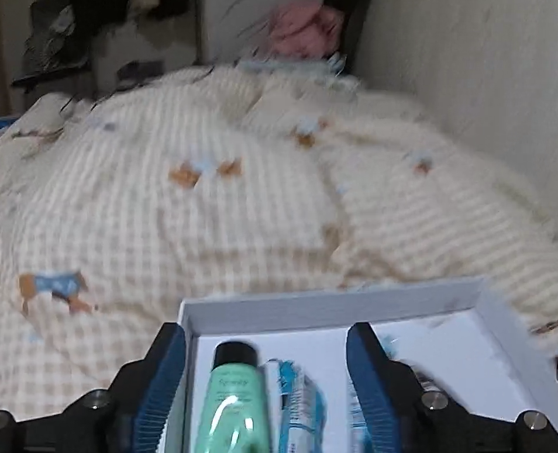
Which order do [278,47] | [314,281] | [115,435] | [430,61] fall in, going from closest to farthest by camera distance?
[115,435] → [314,281] → [430,61] → [278,47]

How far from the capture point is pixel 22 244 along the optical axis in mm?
268

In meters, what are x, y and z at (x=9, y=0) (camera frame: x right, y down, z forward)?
(-1.836, -1.611, 1.592)

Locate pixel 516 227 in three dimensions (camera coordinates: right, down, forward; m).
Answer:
(0.259, -0.002, 0.332)

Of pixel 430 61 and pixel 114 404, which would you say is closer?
pixel 114 404

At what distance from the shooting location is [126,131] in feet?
1.428

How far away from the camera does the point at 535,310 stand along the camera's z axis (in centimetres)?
26.7

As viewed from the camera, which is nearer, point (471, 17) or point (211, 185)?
point (211, 185)

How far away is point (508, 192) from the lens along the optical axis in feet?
1.613

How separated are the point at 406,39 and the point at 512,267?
1062 mm

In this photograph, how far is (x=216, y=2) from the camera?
5.359ft

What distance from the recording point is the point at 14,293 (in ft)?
0.781

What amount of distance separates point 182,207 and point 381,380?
0.280 metres

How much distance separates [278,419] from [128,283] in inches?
6.11

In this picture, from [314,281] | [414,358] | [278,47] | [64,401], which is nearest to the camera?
[64,401]

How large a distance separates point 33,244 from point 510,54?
95.0cm

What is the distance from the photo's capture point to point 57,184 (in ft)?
1.077

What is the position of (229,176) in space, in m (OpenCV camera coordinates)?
(-0.050, -0.051, 0.366)

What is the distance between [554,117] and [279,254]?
668mm

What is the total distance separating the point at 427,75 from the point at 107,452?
3.895 ft

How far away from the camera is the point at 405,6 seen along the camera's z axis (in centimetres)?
104.1

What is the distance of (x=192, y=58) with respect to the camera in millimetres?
2186

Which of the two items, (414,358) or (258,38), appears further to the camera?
(258,38)
